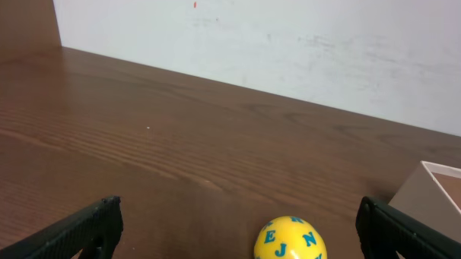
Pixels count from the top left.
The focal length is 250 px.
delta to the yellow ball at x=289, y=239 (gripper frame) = 4.6cm to the right; 10.7cm down; 7.2cm forward
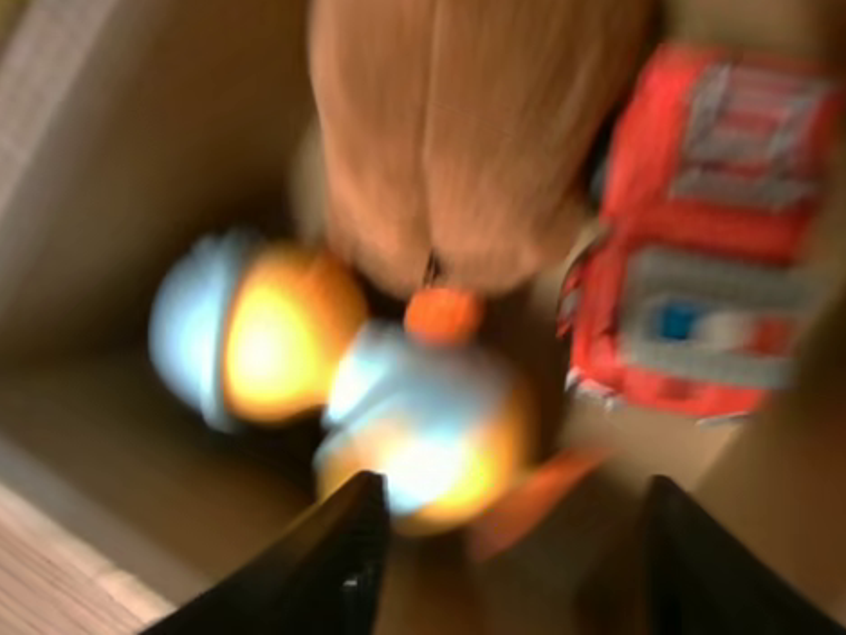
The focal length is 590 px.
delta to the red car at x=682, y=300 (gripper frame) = 4.2cm to the right; 1.4cm up; 5.7cm forward
